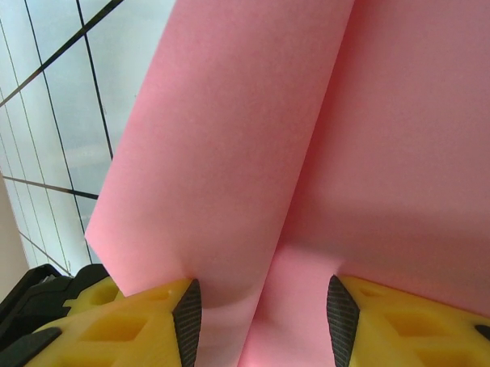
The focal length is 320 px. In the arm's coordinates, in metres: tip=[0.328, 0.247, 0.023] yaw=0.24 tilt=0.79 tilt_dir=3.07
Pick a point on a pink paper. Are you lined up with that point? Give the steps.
Pink paper: at (192, 204)
Going straight down, the gripper lands at: (297, 273)
Offset right in the image: about -0.016 m
Offset up in the image: about 0.027 m
Image right, in the arm's axes = (cos(yaw), sin(yaw)) = (cos(0.24), sin(0.24)) = (0.971, 0.238)
Image up, in the arm's axes = (-sin(yaw), cos(yaw)) = (-0.238, 0.971)
Move = offset right * image right + offset up * image up = -0.016 * (0.971, 0.238) + 0.027 * (-0.238, 0.971) = (-0.022, 0.022) m
Target = tip + move = (0.328, 0.247) + (-0.022, 0.022) = (0.306, 0.269) m
Distance to move = sqrt((-0.022)^2 + 0.022^2) = 0.031 m
Lined up (within 0.02 m)? 0.031 >= 0.02, so no
